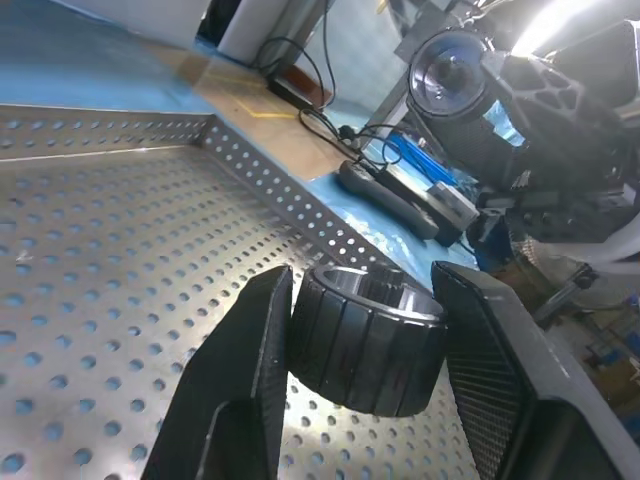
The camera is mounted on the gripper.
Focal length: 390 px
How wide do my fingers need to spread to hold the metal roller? 3.4 cm.
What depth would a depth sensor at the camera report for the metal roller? 7.9 cm.
